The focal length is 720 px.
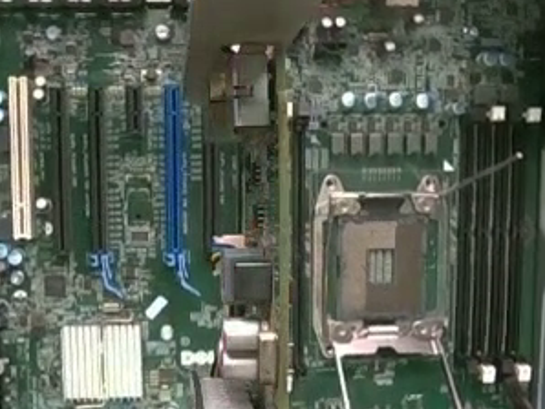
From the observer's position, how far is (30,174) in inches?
14.70

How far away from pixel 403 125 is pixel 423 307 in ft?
0.340

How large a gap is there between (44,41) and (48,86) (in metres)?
0.025

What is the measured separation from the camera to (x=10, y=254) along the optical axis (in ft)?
1.240

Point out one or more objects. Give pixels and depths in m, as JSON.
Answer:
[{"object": "processor socket", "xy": [381, 258], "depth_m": 0.414}]

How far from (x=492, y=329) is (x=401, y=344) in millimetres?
57

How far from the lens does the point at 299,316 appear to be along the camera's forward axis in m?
0.407

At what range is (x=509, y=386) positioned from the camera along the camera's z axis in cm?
41.5

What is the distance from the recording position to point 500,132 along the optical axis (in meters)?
0.421

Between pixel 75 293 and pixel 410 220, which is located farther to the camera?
pixel 410 220

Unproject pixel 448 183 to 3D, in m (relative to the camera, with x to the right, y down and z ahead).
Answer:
(0.098, -0.011, 0.420)

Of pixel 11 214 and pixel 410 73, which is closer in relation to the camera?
pixel 11 214

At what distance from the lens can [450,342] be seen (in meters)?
0.421

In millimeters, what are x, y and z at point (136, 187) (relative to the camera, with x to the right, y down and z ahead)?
(-75, -9, 392)

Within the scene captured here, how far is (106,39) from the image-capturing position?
388 mm

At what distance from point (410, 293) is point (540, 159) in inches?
4.14

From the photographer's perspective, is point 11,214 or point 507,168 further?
point 507,168

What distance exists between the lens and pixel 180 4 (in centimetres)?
39.3
